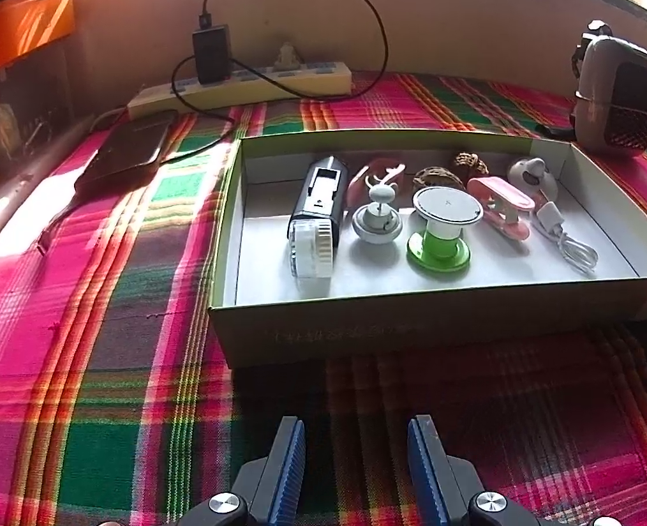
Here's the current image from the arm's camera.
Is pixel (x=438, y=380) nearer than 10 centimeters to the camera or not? No
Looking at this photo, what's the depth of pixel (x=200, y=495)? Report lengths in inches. Its depth is about 4.5 inches.
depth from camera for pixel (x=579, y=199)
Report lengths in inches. It's 9.8 inches away.
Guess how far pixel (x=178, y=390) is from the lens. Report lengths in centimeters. Depth: 14.7 centimeters.
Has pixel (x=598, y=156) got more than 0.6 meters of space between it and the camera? No
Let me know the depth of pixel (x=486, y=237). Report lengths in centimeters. Roughly 21.3 centimeters from the viewpoint.
